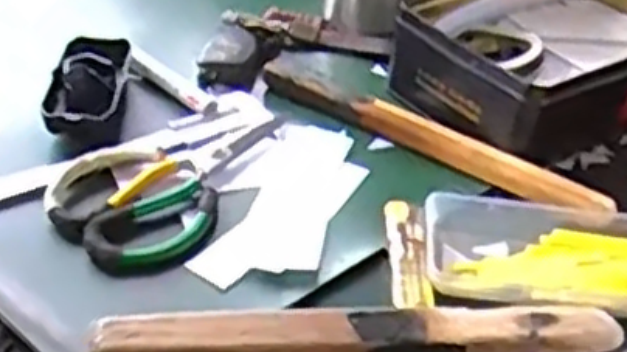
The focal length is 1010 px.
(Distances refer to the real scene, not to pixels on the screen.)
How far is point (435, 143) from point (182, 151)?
0.172 meters

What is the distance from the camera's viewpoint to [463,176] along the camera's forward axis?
693 millimetres

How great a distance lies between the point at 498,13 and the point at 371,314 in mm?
339

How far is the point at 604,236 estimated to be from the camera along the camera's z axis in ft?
2.089

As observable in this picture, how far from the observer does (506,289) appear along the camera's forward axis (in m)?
0.596

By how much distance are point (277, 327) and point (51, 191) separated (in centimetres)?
19.4

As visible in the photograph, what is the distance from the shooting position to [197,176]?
660 millimetres

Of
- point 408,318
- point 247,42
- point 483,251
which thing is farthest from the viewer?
point 247,42

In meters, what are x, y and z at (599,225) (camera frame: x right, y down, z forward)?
(0.173, 0.031, 0.646)

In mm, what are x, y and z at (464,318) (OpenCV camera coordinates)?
(81, 77, 561)

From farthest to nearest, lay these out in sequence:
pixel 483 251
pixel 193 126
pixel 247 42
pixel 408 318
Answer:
1. pixel 247 42
2. pixel 193 126
3. pixel 483 251
4. pixel 408 318

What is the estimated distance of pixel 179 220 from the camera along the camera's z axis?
2.058ft

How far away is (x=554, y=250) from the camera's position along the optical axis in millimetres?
627

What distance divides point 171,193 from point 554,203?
23.6 centimetres

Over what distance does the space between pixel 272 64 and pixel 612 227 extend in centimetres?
26.9

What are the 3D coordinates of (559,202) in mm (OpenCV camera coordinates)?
(148, 16, 642)

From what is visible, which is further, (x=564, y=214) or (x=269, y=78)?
(x=269, y=78)

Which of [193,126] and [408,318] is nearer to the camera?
[408,318]

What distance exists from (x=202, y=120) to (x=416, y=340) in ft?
0.817

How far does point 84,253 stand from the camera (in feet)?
1.997

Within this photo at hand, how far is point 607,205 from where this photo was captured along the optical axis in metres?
0.653

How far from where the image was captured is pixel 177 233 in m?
0.621

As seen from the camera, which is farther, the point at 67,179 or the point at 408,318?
the point at 67,179
